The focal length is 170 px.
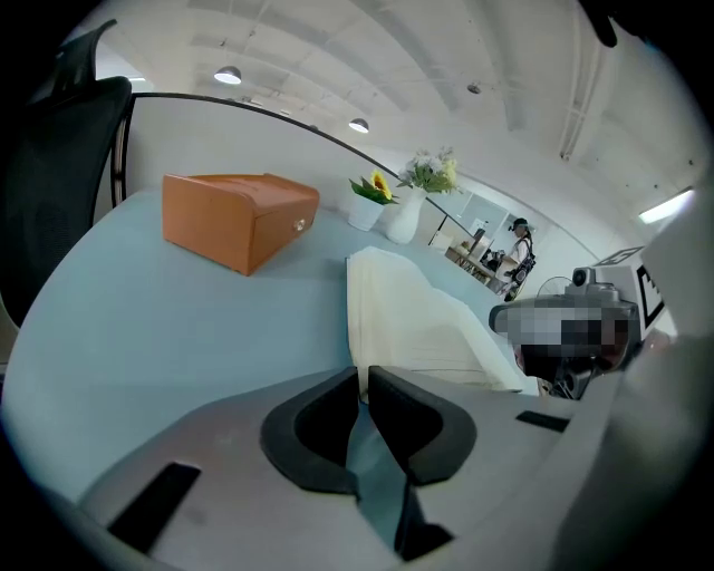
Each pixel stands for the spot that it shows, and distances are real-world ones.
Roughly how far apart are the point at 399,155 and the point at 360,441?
526.5 centimetres

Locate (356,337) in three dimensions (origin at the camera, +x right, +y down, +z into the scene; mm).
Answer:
(-3, 47, 146)

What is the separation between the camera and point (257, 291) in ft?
0.502

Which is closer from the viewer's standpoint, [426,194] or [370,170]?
[426,194]

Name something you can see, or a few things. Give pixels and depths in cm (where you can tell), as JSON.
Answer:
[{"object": "pages", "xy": [407, 313]}, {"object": "orange box", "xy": [235, 218], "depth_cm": 13.1}]

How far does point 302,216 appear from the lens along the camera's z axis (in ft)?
0.901

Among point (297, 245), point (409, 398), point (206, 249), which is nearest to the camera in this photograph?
point (409, 398)

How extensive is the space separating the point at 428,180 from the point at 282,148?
18.27 inches

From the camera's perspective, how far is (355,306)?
6.63 inches

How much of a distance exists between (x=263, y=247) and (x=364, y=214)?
385 mm

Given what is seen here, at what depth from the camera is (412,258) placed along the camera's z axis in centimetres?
49.9

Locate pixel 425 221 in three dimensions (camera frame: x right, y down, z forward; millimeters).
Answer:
(482, -464, 1152)

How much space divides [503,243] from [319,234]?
398.2 cm

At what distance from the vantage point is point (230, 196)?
121 millimetres

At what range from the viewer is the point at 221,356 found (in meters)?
0.091

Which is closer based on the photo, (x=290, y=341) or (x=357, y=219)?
(x=290, y=341)

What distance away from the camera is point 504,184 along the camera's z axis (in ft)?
7.794

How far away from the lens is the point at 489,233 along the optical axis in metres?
3.004
